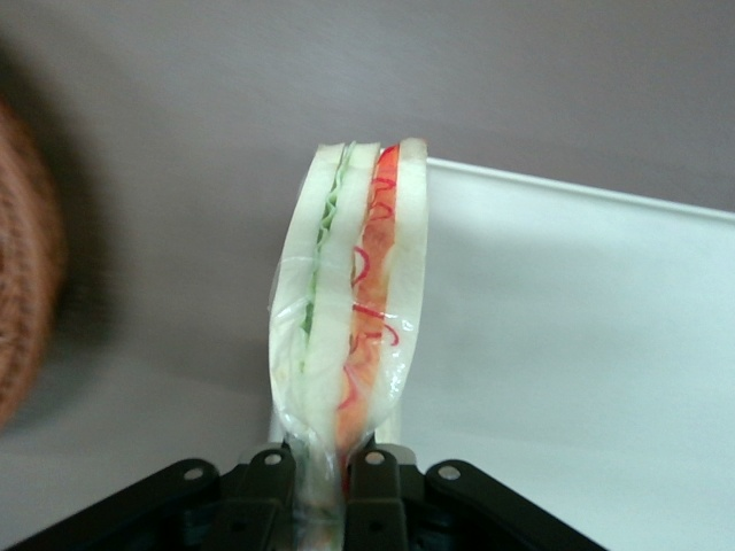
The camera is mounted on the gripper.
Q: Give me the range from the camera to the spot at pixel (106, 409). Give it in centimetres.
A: About 30.1 centimetres
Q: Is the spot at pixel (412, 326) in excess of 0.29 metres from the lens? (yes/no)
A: No
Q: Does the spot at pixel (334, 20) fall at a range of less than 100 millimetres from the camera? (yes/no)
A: No
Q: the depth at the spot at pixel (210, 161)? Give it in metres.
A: About 0.254 metres
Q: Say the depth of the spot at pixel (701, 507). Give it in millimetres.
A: About 298 millimetres
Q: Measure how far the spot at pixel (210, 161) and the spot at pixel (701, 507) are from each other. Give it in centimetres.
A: About 38.6 centimetres
